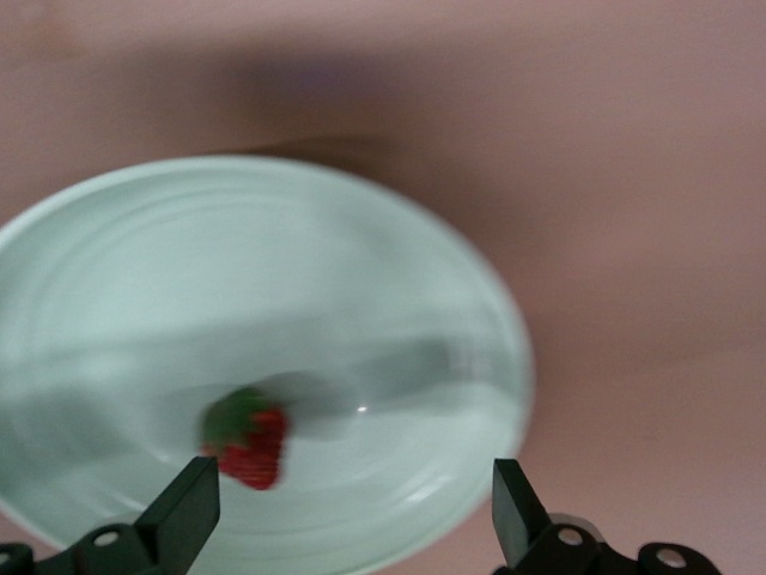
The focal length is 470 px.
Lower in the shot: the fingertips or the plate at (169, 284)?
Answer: The fingertips.
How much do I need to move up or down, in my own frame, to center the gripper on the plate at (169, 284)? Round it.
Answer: 7 centimeters up.
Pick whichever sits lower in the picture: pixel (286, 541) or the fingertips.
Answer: Pixel (286, 541).
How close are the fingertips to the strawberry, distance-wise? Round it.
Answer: Roughly 4 centimeters.
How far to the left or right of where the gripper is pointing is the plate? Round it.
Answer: 7 centimeters to the left.
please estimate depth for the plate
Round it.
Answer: Roughly 16 centimeters.
